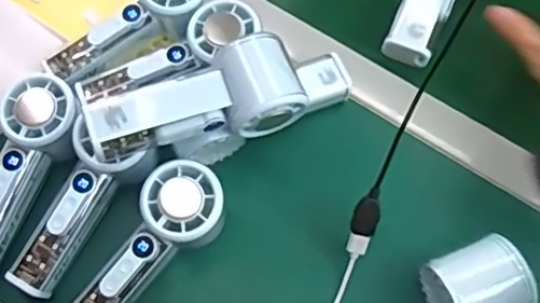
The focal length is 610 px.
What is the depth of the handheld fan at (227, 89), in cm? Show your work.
Opposite edges: (93, 151), (294, 65)
Actual size ≈ 15.4 cm
Size in pixels = √((294 − 93)² + (151 − 65)²) = 219 px
Distance from the camera = focal length × actual size / size in pixels = 610 × 15.4 / 219 = 42.9 cm
